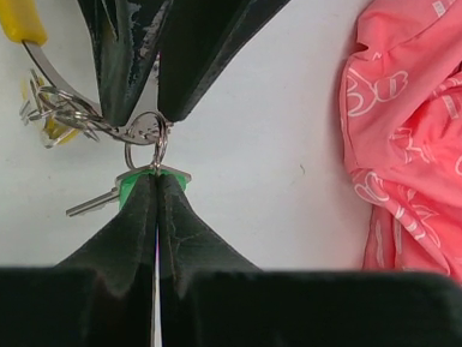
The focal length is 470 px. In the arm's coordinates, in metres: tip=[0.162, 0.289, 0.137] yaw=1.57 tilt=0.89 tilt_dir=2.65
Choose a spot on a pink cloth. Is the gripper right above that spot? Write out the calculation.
Pink cloth: pixel (461, 227)
Spot straight below the gripper: (43, 134)
Error right in the picture ~ 0.354 m
Error up in the picture ~ -0.103 m
Picture right, in the arm's axes = (cos(yaw), sin(yaw)) = (cos(1.57), sin(1.57)) = (0.001, 1.000)
Picture up, in the arm's axes = (-sin(yaw), cos(yaw)) = (-1.000, 0.001)
Move = error right * picture right + error up * picture up = 0.354 * (0.001, 1.000) + (-0.103) * (-1.000, 0.001) = (0.103, 0.354) m
Target = tip + move = (0.162, 0.289) + (0.103, 0.354) = (0.265, 0.643) m
Distance to move = sqrt(0.103**2 + 0.354**2) = 0.369 m
Lined up (within 0.02 m)? 0.369 >= 0.02, so no
